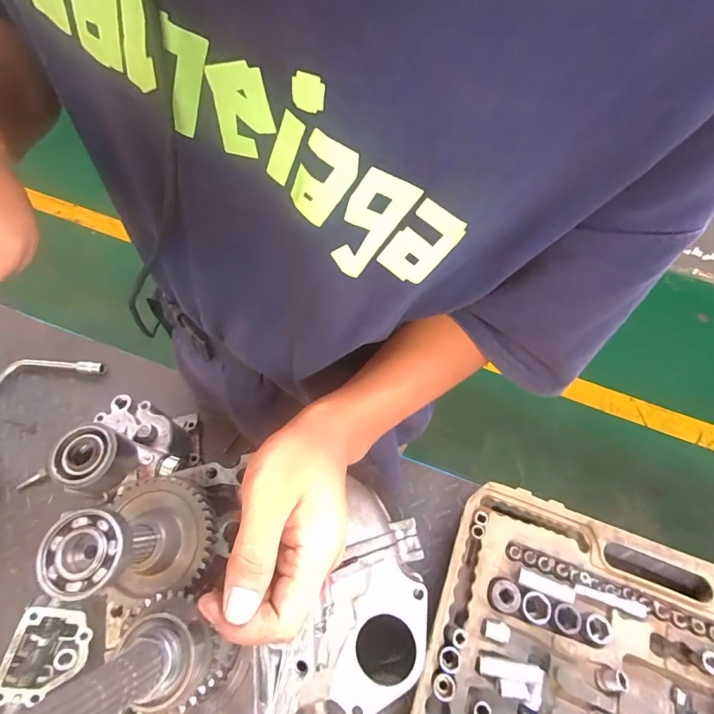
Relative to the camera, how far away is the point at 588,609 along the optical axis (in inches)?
18.90

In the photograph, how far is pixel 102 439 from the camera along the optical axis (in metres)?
0.465

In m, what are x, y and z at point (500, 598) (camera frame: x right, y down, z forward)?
(0.173, 0.291, 0.488)

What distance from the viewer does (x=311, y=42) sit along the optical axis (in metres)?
0.162

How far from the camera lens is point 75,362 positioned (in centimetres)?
69.0

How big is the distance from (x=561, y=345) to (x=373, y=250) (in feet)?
0.498

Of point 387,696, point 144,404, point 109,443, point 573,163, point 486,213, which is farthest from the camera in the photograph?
point 144,404

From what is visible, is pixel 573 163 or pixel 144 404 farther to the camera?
pixel 144 404

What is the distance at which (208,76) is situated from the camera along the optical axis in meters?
0.186

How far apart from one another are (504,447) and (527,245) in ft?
3.862

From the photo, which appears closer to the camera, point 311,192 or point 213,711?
point 311,192

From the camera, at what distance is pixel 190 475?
0.975 feet

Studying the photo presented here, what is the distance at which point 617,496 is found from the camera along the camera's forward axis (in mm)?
1245

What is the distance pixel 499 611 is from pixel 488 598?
0.058 feet

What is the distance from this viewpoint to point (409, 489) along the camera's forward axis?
59.4cm

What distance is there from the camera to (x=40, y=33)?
0.212m

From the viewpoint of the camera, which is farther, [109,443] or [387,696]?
[109,443]

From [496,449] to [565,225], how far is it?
1.177 m

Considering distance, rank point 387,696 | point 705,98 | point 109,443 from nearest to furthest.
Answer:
point 705,98 → point 387,696 → point 109,443

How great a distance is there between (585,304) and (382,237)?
135 mm

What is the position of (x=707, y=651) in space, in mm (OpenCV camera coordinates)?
(392, 329, 454)

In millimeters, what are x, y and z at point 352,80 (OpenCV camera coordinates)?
(-2, -115, 169)

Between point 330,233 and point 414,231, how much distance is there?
1.84 inches
